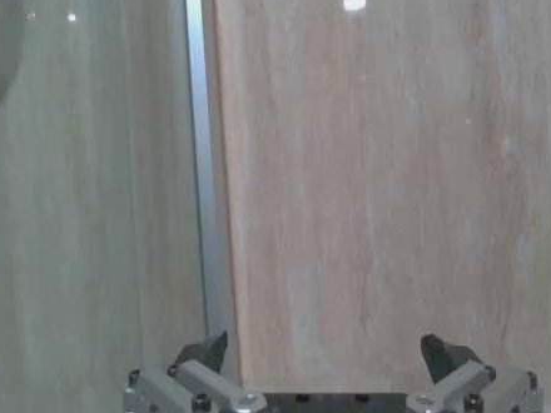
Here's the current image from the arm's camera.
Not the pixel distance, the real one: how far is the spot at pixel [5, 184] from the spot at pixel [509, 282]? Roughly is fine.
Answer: The segment joining the spot at pixel [5, 184] and the spot at pixel [509, 282] has a length of 75 cm.
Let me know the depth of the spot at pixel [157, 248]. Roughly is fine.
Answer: The distance from the camera to the spot at pixel [157, 248] is 60 cm.
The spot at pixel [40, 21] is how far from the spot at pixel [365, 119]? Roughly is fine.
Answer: The Euclidean distance from the spot at pixel [365, 119] to the spot at pixel [40, 21] measures 51 cm.
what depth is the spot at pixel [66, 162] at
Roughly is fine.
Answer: Measured from the camera, the spot at pixel [66, 162] is 65 cm away.
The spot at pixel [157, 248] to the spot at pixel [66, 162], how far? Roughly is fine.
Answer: Measured point to point, the spot at pixel [157, 248] and the spot at pixel [66, 162] are 18 cm apart.
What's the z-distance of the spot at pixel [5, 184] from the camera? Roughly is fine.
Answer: The spot at pixel [5, 184] lies at roughly 67 cm from the camera.
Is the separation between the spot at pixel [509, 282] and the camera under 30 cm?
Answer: nope
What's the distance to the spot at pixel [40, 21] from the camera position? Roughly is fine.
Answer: The camera sees the spot at pixel [40, 21] at a depth of 66 cm.
